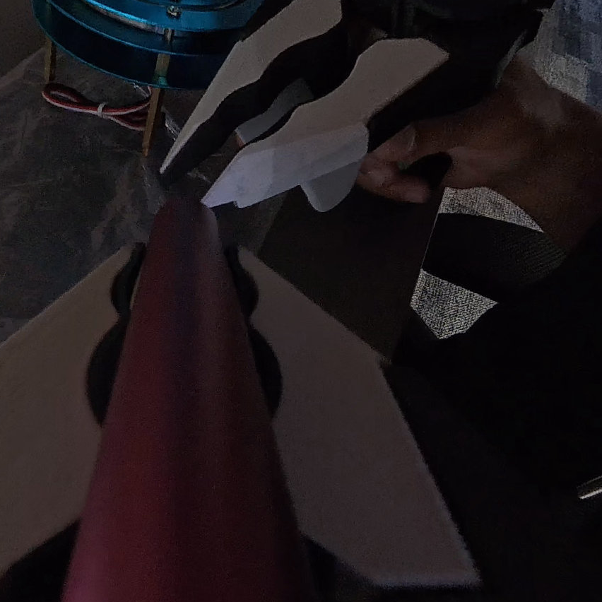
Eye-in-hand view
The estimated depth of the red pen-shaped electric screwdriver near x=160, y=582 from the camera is 4.8 centimetres.
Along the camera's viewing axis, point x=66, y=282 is 22.4 centimetres out.
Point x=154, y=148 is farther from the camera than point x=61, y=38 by 5.1 centimetres.
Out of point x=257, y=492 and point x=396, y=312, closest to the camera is point x=257, y=492.
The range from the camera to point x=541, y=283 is 31.9 centimetres.
